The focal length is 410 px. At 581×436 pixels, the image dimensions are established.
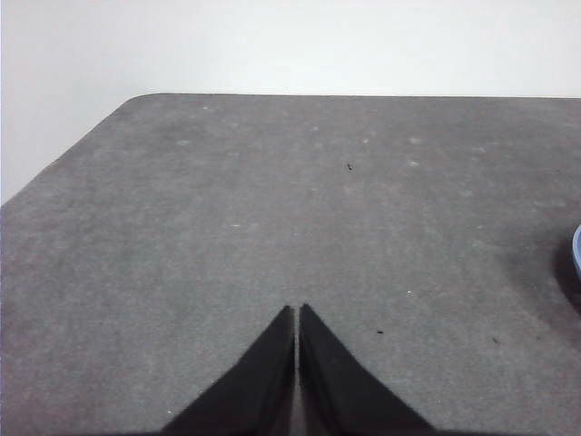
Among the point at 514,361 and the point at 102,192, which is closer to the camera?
the point at 514,361

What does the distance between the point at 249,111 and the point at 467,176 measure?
33.7cm

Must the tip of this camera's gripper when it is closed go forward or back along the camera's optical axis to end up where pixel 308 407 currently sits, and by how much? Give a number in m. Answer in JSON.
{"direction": "back", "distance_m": 0.018}

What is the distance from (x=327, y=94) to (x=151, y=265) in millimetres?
477

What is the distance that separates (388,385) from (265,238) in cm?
16.3

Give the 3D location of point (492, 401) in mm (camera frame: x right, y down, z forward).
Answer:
(108, 102, 229)

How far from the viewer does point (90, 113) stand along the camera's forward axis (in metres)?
0.715

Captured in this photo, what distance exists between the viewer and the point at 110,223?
371mm

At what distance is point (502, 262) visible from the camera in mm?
331

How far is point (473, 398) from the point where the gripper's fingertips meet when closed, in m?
0.161

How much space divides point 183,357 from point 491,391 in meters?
0.180

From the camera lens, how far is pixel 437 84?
0.687 m

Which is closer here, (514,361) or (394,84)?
(514,361)

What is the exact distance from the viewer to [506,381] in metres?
0.240

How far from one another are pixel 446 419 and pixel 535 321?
10.7cm

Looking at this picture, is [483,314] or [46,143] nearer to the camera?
[483,314]

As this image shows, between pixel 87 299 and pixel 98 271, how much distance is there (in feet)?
0.101

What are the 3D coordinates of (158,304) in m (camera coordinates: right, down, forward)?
(-0.097, 0.060, 0.289)

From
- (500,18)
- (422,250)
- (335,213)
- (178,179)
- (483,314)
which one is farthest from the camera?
(500,18)

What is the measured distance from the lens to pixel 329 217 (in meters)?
0.384

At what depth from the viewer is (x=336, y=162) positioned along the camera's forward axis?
484 millimetres

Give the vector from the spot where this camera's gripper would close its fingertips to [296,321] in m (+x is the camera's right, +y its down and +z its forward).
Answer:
(-0.002, 0.039, 0.153)

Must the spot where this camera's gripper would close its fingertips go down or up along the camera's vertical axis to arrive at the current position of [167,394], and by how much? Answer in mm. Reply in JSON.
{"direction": "down", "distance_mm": 69}

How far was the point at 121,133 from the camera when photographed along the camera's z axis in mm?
554

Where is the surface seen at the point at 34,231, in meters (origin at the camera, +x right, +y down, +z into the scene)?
(-0.229, 0.011, 0.362)

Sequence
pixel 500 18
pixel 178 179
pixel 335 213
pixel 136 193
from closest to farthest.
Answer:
pixel 335 213, pixel 136 193, pixel 178 179, pixel 500 18

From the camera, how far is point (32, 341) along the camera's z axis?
261 millimetres
